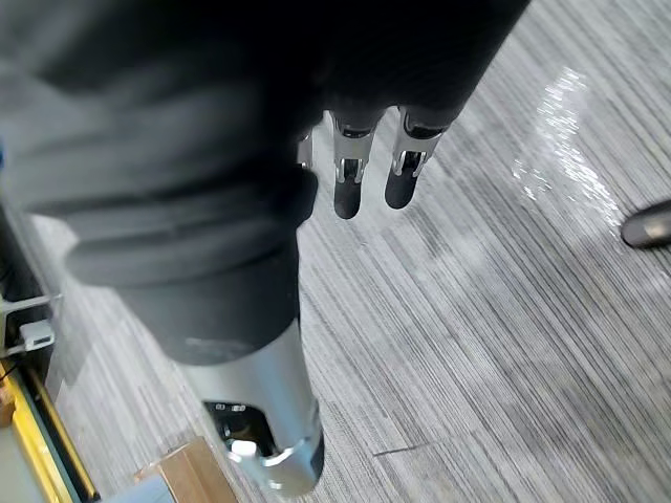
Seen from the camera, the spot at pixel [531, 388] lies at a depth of 57.7 centimeters.
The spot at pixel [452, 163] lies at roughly 58.4 centimeters from the camera.
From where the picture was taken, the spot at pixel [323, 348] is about 81.6 centimeters away.
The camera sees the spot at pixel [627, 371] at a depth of 49.5 centimeters.
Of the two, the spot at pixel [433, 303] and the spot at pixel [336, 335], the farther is the spot at pixel [336, 335].
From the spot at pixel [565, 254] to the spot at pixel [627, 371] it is 20.6 centimeters.
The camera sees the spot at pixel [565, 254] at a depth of 52.4 centimeters.
